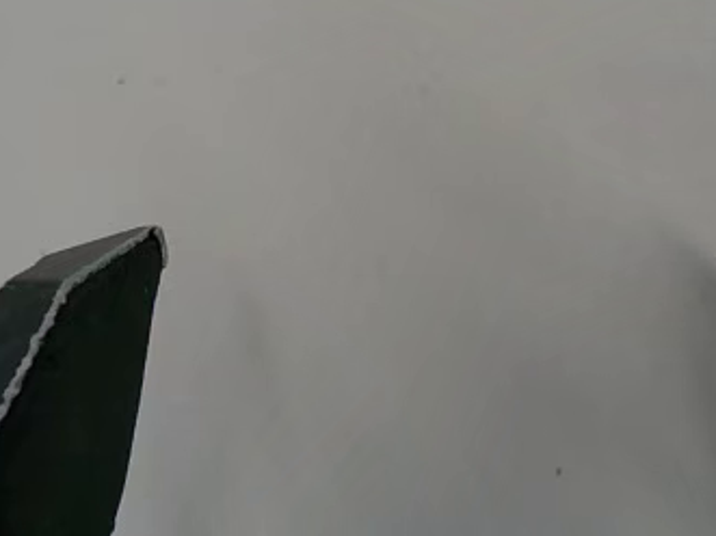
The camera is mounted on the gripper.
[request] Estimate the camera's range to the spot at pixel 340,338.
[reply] 14 centimeters
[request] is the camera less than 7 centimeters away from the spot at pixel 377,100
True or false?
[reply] False
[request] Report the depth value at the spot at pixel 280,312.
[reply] 14 centimeters
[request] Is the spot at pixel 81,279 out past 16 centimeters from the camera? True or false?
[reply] False
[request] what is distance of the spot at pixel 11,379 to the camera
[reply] 7 centimeters
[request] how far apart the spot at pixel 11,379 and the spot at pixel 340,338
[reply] 8 centimeters
